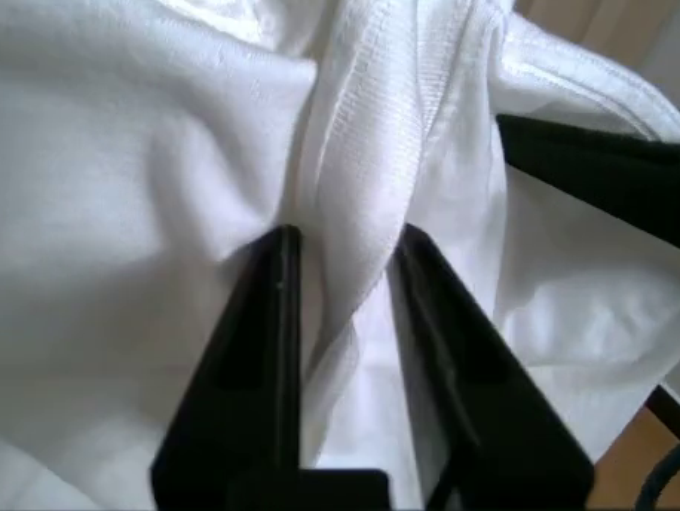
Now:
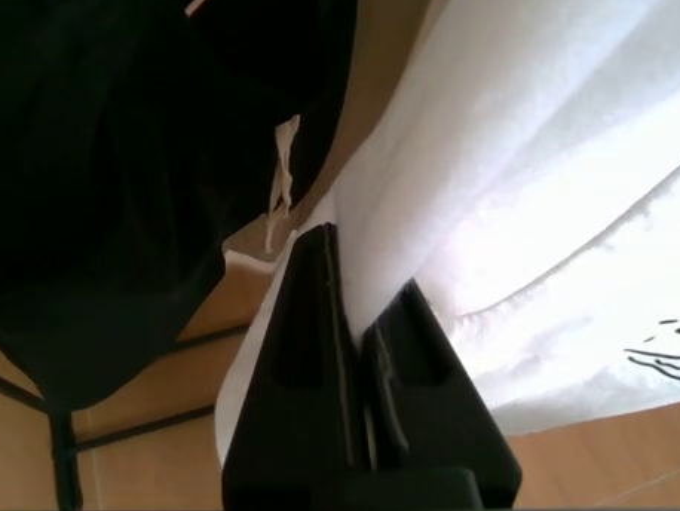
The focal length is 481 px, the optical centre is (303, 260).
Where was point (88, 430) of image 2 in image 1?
out of view
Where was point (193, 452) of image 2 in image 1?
out of view
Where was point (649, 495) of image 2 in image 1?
out of view
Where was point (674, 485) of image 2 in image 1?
out of view
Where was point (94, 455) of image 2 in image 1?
out of view
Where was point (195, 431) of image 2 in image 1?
out of view
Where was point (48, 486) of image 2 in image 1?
out of view
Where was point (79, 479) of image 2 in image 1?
out of view
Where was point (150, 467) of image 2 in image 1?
out of view
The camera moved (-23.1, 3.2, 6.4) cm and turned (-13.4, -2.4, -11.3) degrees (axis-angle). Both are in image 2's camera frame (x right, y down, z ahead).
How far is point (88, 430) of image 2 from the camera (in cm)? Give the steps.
In image 1: out of view, so can't triangulate
Estimated depth ≈ 102.0 cm
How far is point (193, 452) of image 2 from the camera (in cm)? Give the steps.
In image 1: out of view, so can't triangulate
Estimated depth ≈ 102.5 cm
